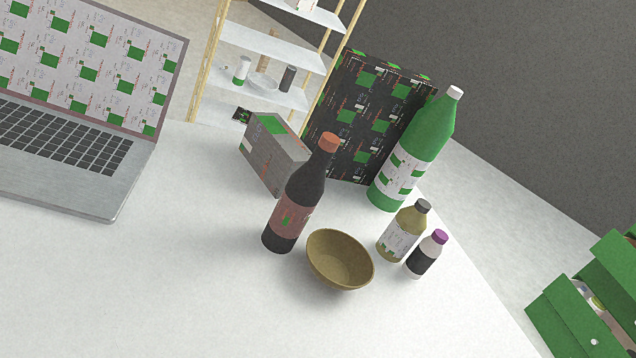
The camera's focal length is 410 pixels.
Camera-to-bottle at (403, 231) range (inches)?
30.8 in.
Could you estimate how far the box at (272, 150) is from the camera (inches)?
32.1 in.
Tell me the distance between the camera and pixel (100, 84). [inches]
29.3 in.
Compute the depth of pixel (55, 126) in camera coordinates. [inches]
27.7 in.
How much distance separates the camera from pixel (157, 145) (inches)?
31.5 in.
